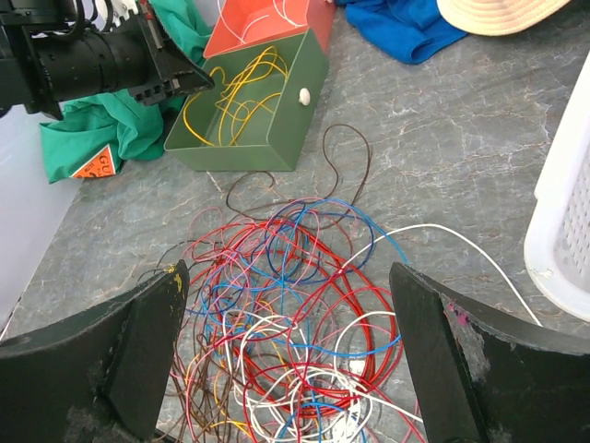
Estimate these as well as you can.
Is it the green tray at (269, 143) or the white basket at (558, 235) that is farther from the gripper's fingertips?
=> the green tray
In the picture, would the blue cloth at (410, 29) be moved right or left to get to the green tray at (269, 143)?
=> left
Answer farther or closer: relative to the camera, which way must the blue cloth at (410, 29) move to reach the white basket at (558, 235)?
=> closer
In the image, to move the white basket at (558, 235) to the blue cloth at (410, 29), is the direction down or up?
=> up
